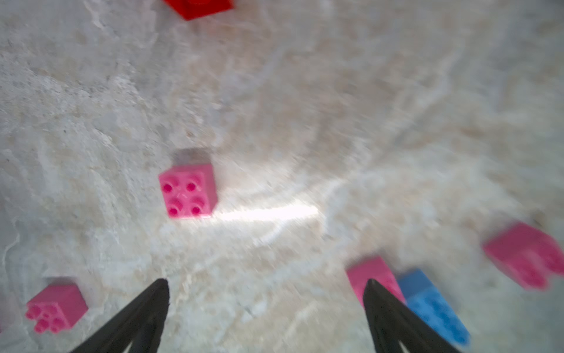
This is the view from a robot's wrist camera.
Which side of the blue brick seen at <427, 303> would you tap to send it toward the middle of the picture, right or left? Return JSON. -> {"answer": "right"}
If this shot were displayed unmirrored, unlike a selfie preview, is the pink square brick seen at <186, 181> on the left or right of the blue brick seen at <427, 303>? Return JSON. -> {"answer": "left"}
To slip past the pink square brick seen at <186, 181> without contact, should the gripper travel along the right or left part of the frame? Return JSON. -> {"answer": "right"}
